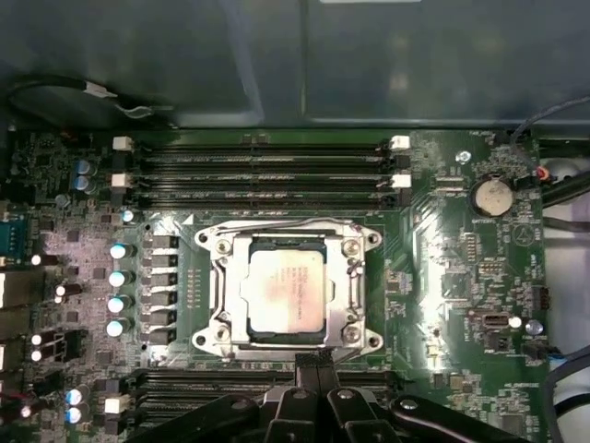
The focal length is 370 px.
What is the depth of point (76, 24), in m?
0.123
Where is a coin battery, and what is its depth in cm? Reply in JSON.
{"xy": [489, 195], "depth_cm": 19.8}
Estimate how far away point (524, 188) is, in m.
0.202
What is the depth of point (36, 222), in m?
0.206
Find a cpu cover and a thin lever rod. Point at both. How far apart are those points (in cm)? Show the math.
Cpu cover: pixel (351, 293), depth ~ 19.5 cm
Thin lever rod: pixel (286, 225), depth ~ 20.1 cm
Difference across the image ~ 5.0 cm
Depth difference = 20.1 - 19.5 = 0.6 cm
Straight-line distance = sqrt(difference across the image**2 + depth difference**2) = sqrt(5.0**2 + 0.6**2) = 5.0 cm
